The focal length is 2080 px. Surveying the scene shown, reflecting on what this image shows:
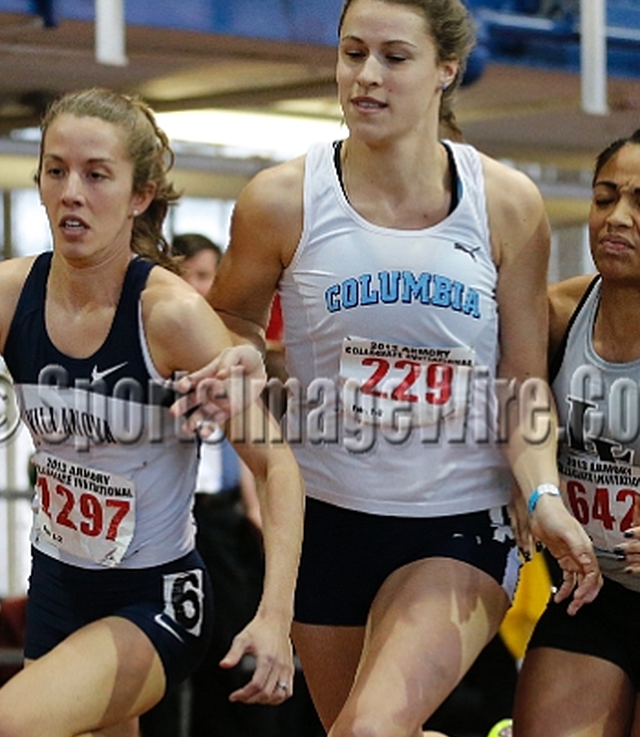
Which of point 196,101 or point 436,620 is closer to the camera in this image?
point 436,620

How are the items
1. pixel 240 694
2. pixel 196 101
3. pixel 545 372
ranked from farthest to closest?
1. pixel 196 101
2. pixel 545 372
3. pixel 240 694

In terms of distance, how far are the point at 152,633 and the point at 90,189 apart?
36.8 inches

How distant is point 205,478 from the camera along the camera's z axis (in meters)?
8.95

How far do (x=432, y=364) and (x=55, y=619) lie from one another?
0.98 metres

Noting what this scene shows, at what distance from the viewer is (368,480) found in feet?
14.3

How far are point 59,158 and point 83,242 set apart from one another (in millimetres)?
187

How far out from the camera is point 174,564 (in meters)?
4.48

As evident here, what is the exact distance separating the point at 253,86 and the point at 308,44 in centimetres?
101

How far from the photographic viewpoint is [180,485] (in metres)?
4.50

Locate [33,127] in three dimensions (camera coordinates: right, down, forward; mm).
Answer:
(-1711, -1442, 12501)

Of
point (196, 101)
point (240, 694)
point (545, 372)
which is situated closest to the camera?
point (240, 694)

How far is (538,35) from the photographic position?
37.9 ft

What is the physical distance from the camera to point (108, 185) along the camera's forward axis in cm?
435

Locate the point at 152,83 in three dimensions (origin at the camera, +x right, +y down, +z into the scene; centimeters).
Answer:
(-95, -162, 1186)

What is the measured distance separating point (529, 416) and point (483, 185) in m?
0.50

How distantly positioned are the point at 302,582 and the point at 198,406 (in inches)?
23.9

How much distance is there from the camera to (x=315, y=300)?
4318 mm

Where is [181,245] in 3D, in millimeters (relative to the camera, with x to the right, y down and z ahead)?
(-494, -438, 7467)

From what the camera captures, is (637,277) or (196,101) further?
(196,101)

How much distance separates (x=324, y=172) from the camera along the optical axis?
4.38 meters

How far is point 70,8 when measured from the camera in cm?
1005
